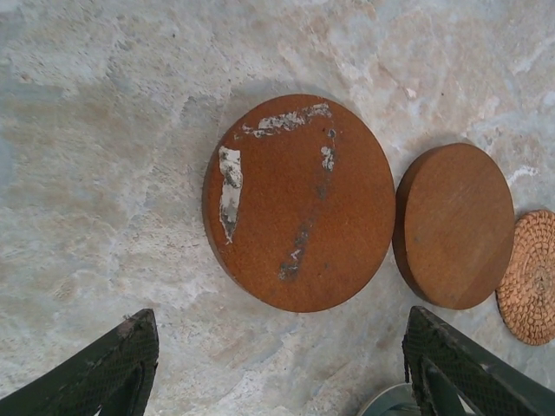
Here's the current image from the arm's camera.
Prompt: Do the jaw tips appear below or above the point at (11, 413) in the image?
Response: Above.

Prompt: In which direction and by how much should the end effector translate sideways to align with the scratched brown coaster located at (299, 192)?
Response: Right 1.0 centimetres.

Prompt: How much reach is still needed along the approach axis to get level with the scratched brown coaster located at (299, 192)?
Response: 8.2 centimetres.

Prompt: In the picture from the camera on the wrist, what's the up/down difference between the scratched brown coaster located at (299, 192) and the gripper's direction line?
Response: Up 0.4 centimetres.

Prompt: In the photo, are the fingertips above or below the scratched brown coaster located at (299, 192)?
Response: Below.

